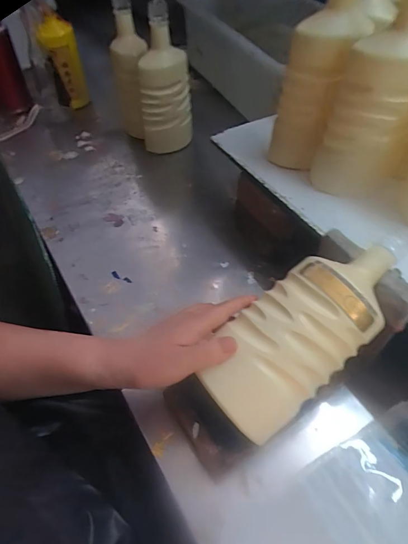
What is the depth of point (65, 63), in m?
0.693
